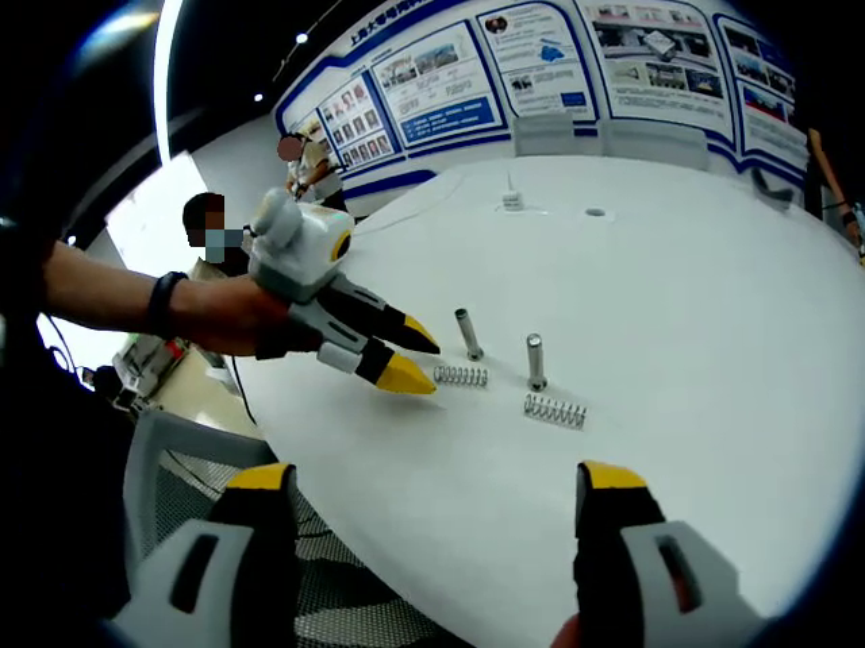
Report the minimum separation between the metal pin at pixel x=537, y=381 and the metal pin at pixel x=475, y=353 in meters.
About 0.059 meters
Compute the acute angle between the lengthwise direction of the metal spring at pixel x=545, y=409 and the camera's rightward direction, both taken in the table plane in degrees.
About 30°
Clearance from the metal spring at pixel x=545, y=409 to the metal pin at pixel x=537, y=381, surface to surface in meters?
About 0.012 meters
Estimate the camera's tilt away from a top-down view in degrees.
About 53°
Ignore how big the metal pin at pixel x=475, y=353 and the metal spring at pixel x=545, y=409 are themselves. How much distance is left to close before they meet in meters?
About 0.073 meters
